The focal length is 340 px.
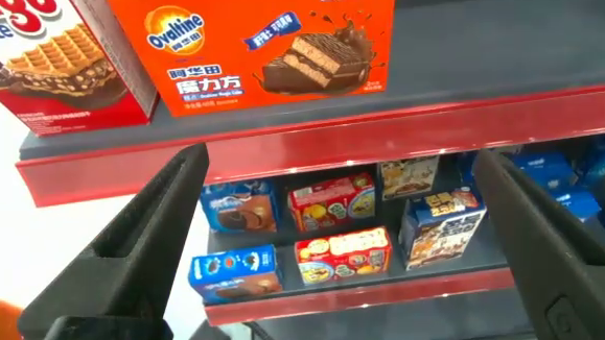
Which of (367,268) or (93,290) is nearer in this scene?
(93,290)

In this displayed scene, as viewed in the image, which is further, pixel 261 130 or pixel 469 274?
pixel 469 274

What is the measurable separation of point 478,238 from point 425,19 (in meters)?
0.39

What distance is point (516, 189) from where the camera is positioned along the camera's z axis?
0.321ft

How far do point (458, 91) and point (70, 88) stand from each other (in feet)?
0.87

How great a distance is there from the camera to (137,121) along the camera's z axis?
25.1 centimetres

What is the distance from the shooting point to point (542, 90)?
24.5 cm

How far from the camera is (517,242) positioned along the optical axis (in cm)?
9.6

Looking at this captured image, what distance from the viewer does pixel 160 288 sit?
0.301 ft

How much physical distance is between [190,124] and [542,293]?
228 mm

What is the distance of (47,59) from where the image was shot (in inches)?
8.22

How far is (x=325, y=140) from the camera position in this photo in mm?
247

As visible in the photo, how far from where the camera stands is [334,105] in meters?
0.25

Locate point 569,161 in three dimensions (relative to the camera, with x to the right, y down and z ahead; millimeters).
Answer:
(448, -15, 554)

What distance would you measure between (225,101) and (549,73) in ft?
0.79

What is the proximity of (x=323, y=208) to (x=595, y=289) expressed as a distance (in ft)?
1.60

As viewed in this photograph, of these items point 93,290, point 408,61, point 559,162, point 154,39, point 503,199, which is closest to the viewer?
point 93,290

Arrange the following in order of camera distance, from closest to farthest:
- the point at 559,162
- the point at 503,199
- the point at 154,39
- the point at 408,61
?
1. the point at 503,199
2. the point at 154,39
3. the point at 408,61
4. the point at 559,162

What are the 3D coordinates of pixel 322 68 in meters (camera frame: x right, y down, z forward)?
(0.014, -0.069, 0.232)

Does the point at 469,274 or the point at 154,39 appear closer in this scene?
the point at 154,39

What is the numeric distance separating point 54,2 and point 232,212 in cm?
41.5

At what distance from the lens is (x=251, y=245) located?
0.59m

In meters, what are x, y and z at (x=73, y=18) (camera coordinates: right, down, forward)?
(-0.125, -0.083, 0.191)
